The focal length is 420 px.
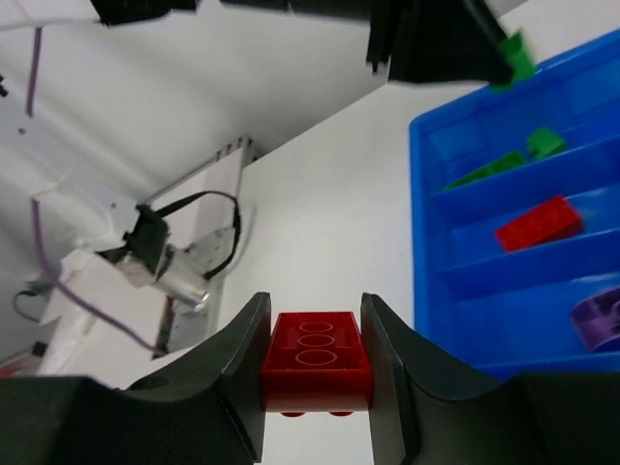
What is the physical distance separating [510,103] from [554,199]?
102mm

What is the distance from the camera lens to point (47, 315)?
97.1cm

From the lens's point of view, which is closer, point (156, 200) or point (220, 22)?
point (220, 22)

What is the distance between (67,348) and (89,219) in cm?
43.5

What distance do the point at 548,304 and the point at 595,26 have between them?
0.343 metres

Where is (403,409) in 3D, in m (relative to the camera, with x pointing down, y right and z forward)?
(0.031, 0.017, 0.072)

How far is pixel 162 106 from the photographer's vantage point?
31.96 inches

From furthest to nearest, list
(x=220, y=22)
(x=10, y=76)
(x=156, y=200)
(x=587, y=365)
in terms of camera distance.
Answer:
1. (x=156, y=200)
2. (x=10, y=76)
3. (x=220, y=22)
4. (x=587, y=365)

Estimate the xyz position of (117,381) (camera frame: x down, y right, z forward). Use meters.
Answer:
(0.232, -0.299, 0.651)

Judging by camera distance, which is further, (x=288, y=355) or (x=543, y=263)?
(x=543, y=263)

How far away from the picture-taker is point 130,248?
1.751 ft

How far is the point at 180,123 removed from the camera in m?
0.841

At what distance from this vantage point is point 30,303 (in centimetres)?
131.8

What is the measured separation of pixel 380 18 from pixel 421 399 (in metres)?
0.251

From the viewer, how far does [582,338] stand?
277mm

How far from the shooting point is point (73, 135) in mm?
878

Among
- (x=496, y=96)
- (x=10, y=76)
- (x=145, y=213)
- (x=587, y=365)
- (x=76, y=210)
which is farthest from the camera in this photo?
(x=10, y=76)

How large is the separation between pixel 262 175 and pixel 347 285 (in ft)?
1.070

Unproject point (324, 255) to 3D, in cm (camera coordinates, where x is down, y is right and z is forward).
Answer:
(3.0, 1.9, 52.7)

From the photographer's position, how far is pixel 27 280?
1336 mm

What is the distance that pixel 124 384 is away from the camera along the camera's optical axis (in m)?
0.633

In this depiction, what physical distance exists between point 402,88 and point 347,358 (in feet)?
1.870
